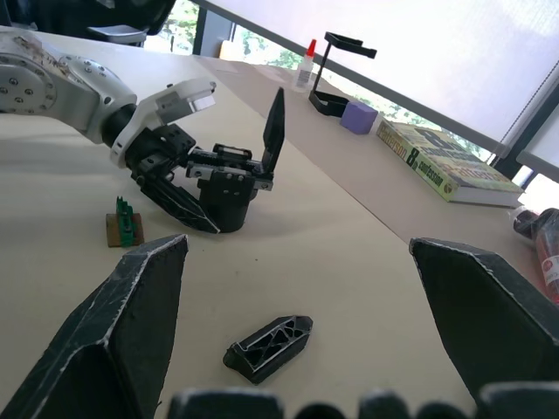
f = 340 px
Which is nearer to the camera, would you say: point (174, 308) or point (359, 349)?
point (174, 308)
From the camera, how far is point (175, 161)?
30.0 centimeters
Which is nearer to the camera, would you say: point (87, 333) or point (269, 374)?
point (87, 333)
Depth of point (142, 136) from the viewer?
29.2 centimeters
